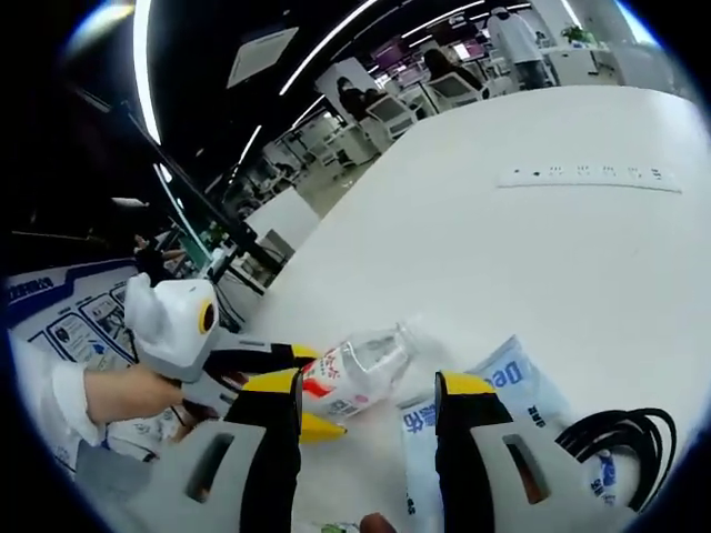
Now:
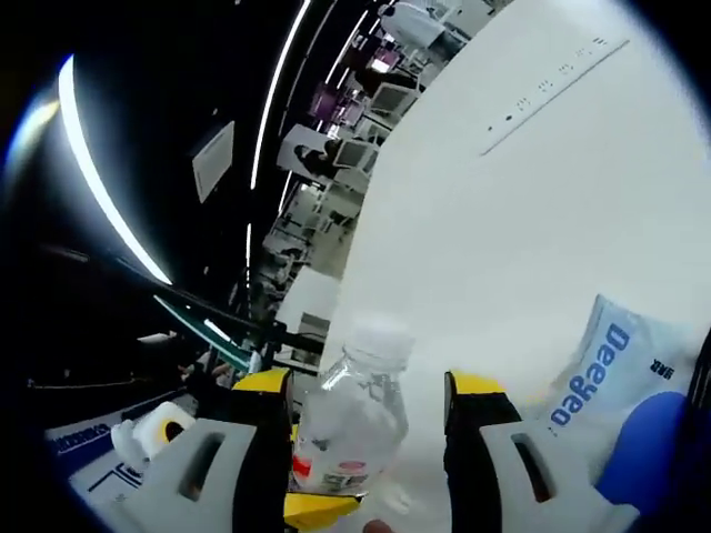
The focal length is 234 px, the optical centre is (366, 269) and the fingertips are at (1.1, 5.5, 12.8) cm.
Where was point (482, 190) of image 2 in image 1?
[479, 215]
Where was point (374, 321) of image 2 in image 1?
[334, 266]
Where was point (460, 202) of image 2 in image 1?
[455, 214]
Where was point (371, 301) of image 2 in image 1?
[340, 251]
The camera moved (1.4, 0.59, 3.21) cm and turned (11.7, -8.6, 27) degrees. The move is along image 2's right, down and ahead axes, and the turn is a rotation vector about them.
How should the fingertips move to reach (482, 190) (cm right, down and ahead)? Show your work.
Same point in image 1: (479, 215)
Lens distortion: large, but it has little effect on this depth
Without the rotation = (479, 215) rotated by (-11.7, 8.6, -27) degrees = (490, 205)
Shift in y = 205 - 190 = 15 px
Pixels from centre = 205 - 269 = -64 px
Depth = (focal length * move down - pixels from centre * move ahead) / shift = (234 * 0.59 - (-64) * 3.21) / 15 = (138.06 - (-205.44)) / 15 = 343.5 / 15 = 22.9 cm
Right of the camera ≈ 13.1 cm
Down from the camera ≈ -8.9 cm
From the fingertips = (right, down, depth) - fingertips = (13.1, -8.9, 22.9) - (1.1, 5.5, 12.8) = (12.0, -14.4, 10.1) cm
Is that point where the fingertips would close? no
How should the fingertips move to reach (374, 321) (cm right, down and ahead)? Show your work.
Same point in image 1: (334, 266)
Lens distortion: small
Without the rotation = (334, 266) rotated by (-11.7, 8.6, -27) degrees = (381, 319)
Shift in x = 381 - 374 = 7 px, too small to triangulate
Estimated depth ≈ 34.6 cm
Right of the camera ≈ 1.3 cm
Down from the camera ≈ 7.8 cm
From the fingertips = (right, down, depth) - fingertips = (1.3, 7.8, 34.6) - (1.1, 5.5, 12.8) = (0.2, 2.3, 21.8) cm
Is that point where the fingertips would close? no
